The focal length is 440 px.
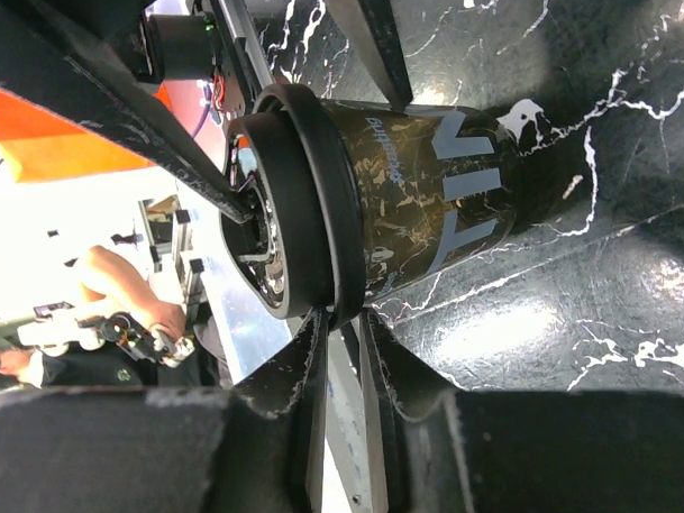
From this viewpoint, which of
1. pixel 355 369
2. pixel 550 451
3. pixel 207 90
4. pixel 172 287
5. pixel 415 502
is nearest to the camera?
pixel 550 451

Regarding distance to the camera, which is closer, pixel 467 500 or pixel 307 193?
pixel 467 500

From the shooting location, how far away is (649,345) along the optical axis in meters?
0.149

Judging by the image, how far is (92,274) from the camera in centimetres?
101.9

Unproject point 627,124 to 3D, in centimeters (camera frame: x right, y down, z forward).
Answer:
(9.3, -4.3, 14.1)

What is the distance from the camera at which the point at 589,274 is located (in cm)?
16.4

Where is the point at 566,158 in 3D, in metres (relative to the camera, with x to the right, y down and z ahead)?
(0.084, -0.037, 0.162)

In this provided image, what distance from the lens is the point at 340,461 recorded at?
0.429 m

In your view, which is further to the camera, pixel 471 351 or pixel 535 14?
pixel 471 351

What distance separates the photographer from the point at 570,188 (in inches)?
6.43

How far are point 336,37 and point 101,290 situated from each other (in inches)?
37.31

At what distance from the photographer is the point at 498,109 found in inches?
7.24

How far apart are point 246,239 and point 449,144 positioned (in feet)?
0.271

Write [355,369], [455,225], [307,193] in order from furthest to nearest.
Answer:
[355,369] → [455,225] → [307,193]

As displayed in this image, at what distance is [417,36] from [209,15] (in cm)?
32.9

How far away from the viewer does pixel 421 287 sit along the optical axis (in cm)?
26.0

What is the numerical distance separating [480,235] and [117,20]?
143mm

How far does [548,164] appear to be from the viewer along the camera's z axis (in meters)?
0.169

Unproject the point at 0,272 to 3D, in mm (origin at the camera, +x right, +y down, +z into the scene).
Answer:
(-2046, 94, 2648)

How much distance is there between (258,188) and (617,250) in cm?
12.6

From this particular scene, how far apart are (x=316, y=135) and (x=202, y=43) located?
0.397 meters

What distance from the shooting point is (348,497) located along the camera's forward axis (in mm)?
425

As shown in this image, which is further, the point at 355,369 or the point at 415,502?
the point at 355,369
